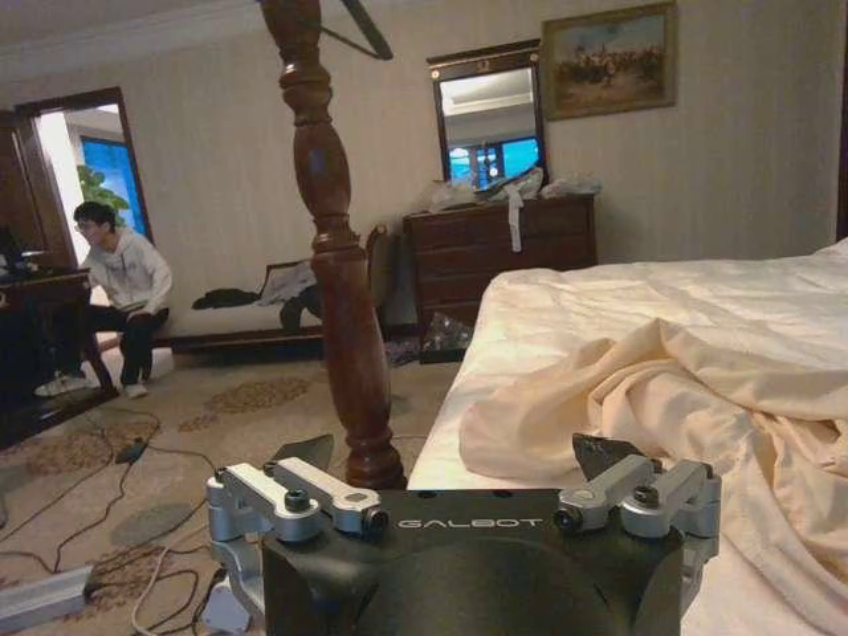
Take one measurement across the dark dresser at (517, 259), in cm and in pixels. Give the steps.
True size ≈ 115.3 cm
Edge pixels: (413, 275), (596, 248)
Size in pixels = √((596 − 413)² + (275 − 248)²) = 185 px
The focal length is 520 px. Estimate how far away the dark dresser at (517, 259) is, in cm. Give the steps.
Depth = focal length × true size / size in pixels = 520 × 115.3 / 185 = 324.1 cm
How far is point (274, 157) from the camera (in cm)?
390.6
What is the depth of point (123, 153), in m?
4.583
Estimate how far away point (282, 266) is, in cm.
398.4
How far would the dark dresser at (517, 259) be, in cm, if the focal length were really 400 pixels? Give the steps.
Depth = focal length × true size / size in pixels = 400 × 115.3 / 185 = 249.3 cm
